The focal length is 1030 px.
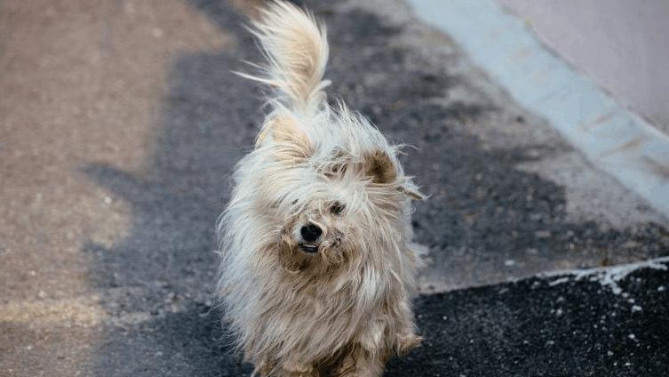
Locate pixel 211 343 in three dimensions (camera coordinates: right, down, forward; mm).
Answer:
(-589, 739, 4898)

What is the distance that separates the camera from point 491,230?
236 inches

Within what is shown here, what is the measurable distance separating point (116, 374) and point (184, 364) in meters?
0.31

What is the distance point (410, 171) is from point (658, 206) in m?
1.68

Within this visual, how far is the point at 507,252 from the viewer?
5727 millimetres

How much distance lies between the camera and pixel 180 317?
16.9ft

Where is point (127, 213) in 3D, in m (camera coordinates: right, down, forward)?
(-1.27, 0.16, 6.30)

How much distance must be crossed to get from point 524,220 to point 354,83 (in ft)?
8.39

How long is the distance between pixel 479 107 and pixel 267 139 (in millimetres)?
3547

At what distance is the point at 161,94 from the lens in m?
8.15

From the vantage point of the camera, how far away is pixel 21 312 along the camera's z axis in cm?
511

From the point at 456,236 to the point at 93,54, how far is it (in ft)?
13.7

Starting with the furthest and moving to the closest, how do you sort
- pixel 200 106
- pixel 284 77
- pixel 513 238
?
pixel 200 106 > pixel 513 238 > pixel 284 77

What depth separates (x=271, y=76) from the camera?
16.6 ft

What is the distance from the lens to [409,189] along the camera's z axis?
13.7 feet

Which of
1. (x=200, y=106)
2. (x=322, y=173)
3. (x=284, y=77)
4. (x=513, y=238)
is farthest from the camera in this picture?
(x=200, y=106)

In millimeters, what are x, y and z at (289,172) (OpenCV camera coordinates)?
(-180, -65, 4090)

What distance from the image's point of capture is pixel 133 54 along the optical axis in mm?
8836

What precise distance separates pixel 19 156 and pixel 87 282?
74.1 inches

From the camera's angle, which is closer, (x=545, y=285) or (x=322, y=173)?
(x=322, y=173)

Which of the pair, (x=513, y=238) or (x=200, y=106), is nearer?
(x=513, y=238)

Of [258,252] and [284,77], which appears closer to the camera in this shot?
[258,252]

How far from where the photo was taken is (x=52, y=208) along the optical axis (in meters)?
6.30
